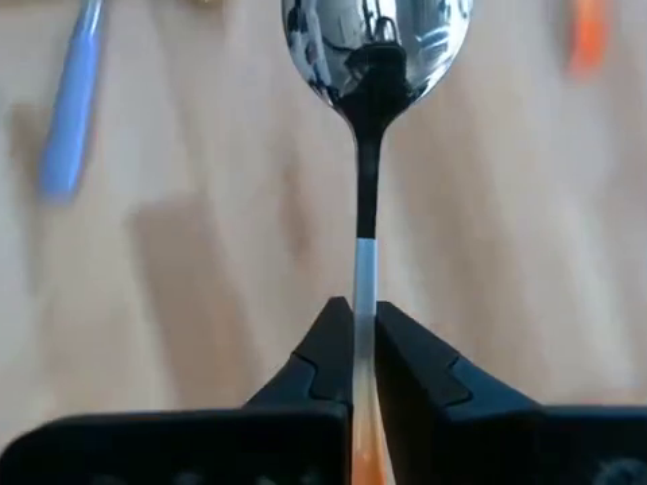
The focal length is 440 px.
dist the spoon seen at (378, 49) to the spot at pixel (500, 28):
19.9cm
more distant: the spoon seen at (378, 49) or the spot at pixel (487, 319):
the spot at pixel (487, 319)
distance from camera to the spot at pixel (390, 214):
22.8cm
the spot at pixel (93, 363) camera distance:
20.8cm
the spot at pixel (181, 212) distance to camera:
21.9cm
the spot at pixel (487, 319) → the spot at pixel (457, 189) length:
7.1cm
